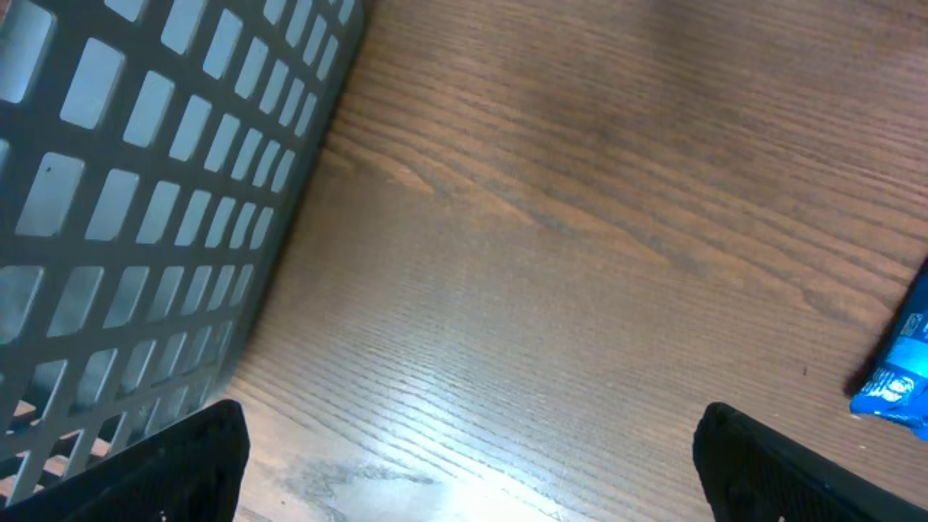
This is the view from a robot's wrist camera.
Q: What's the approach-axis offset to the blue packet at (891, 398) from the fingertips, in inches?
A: 5.3 inches more.
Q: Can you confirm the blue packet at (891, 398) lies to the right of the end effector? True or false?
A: True
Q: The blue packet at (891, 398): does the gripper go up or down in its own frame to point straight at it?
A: Shift down.
